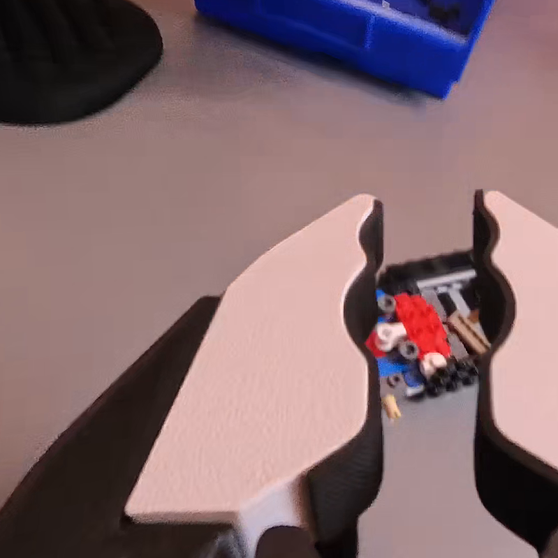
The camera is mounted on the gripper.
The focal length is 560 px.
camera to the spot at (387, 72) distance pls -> Approximately 35.0 centimetres.
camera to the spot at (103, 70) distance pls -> Approximately 32.9 centimetres.
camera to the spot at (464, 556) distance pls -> Approximately 18.9 centimetres.
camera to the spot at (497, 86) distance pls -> Approximately 37.8 centimetres.
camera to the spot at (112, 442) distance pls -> Approximately 8.0 centimetres.
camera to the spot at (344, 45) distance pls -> Approximately 35.0 centimetres.
